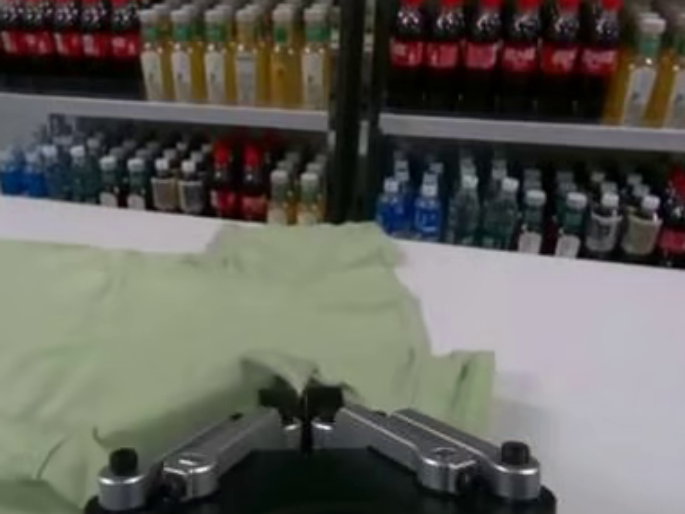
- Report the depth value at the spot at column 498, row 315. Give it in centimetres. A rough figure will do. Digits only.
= 49
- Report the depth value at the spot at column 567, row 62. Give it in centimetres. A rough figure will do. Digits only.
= 118
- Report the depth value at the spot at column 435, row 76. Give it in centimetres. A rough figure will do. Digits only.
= 123
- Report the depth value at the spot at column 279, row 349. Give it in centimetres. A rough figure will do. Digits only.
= 44
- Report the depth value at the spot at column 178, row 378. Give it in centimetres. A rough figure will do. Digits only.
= 40
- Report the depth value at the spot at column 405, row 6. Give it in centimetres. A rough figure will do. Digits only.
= 118
